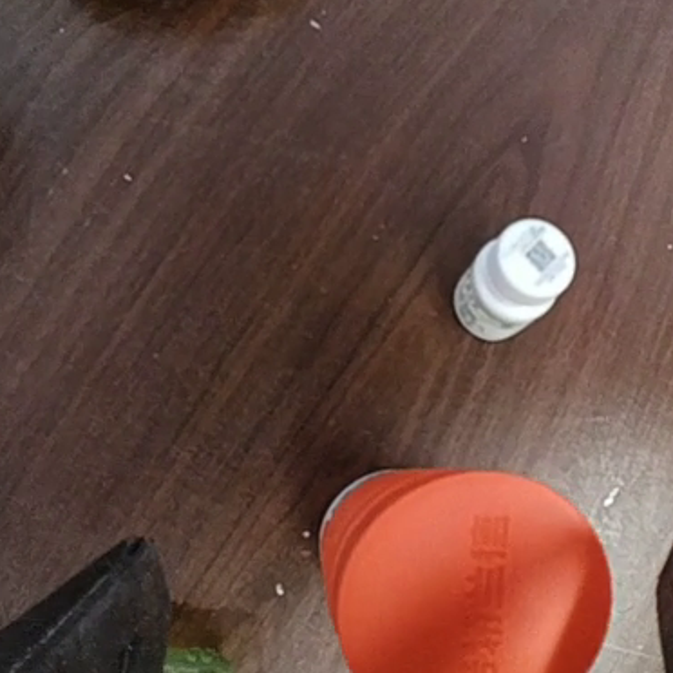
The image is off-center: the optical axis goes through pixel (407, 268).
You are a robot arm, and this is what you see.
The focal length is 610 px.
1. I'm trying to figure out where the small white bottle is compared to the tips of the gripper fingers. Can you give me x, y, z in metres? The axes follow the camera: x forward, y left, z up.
(0.086, -0.033, 0.053)
